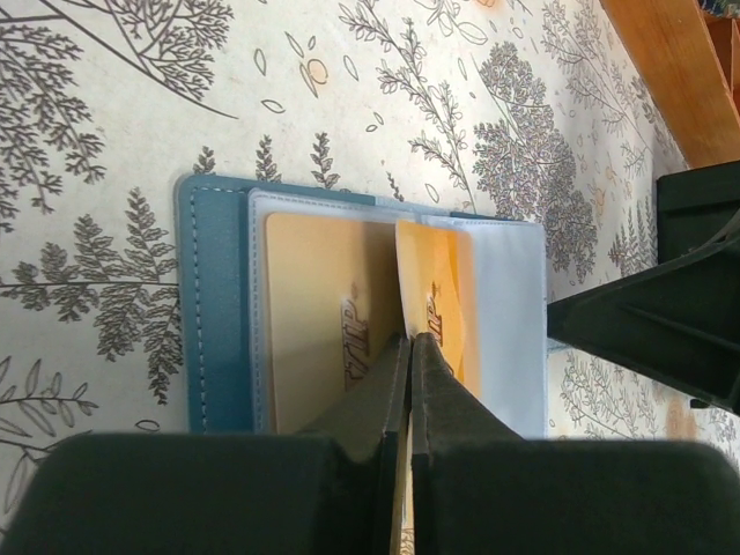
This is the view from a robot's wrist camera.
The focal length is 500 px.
[request] Need to know the nearer one: the surface at [101, 294] or the surface at [486, 283].
(A) the surface at [486, 283]
(B) the surface at [101, 294]
[reply] (B) the surface at [101, 294]
[request] Tell me the distance between the surface at [101, 294] and the surface at [473, 29].
(A) 17.9 cm
(B) 28.8 cm
[reply] (A) 17.9 cm
[request] Work out whether the surface at [175, 52] or the surface at [325, 110] is the more distant one.
(A) the surface at [325, 110]
(B) the surface at [175, 52]
[reply] (A) the surface at [325, 110]
[request] How far are the surface at [486, 283] and the surface at [43, 124] from each other?
(A) 14.1 cm
(B) 26.6 cm
[reply] (A) 14.1 cm
[request] How far is the surface at [473, 29] from where the picture was taken?
(A) 158.8 cm
(B) 80.8 cm
(C) 20.9 cm
(D) 41.1 cm
[reply] (C) 20.9 cm
[request] What's nearer the camera in this picture, the surface at [671, 82] or the surface at [43, 124]?
(A) the surface at [671, 82]
(B) the surface at [43, 124]
[reply] (B) the surface at [43, 124]
